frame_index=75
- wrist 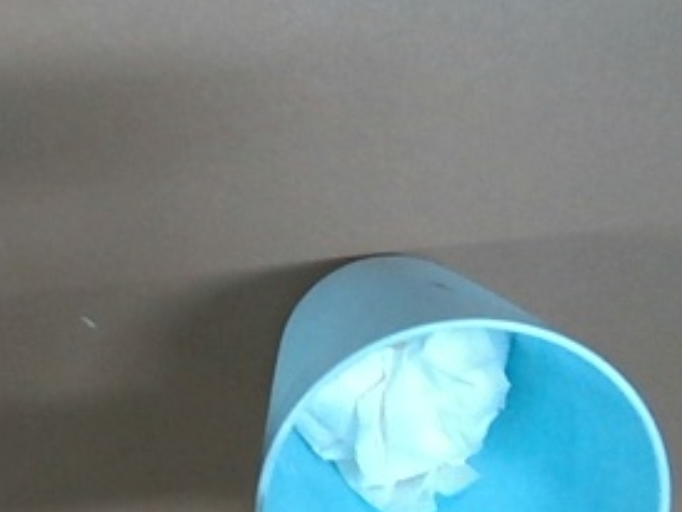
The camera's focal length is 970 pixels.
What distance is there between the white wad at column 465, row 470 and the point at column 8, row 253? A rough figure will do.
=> 12 cm
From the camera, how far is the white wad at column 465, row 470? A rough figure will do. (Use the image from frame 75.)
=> 24 cm
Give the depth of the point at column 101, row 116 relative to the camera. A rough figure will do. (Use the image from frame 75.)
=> 23 cm
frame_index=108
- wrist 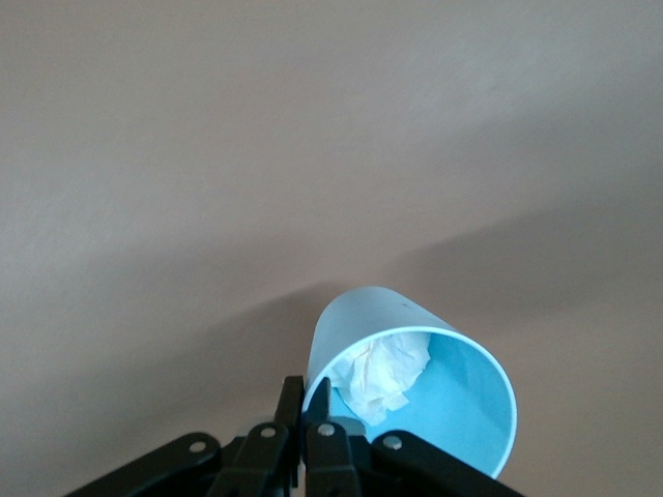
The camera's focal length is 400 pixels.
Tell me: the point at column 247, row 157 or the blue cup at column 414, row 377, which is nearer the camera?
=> the blue cup at column 414, row 377
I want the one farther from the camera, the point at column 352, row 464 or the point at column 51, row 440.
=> the point at column 51, row 440
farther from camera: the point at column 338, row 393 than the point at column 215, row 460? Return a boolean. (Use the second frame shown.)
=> true
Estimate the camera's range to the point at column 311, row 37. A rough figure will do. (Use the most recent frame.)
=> 26 cm
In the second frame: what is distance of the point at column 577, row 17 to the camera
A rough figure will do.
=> 26 cm
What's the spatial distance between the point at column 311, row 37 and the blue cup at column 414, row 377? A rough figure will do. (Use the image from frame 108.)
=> 22 cm
